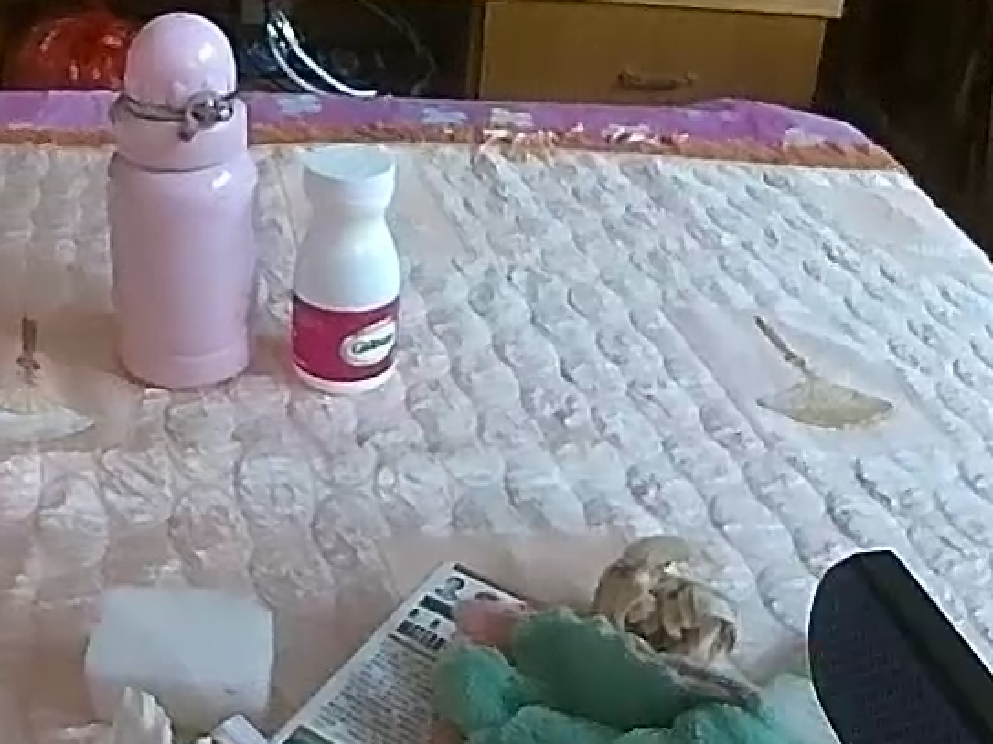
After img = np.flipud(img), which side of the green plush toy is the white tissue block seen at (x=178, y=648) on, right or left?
Left.
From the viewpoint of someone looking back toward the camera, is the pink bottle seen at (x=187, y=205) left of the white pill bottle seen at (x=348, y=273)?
No.
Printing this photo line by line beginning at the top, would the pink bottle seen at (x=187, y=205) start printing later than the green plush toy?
No.
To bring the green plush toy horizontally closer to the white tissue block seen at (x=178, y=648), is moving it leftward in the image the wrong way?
No.
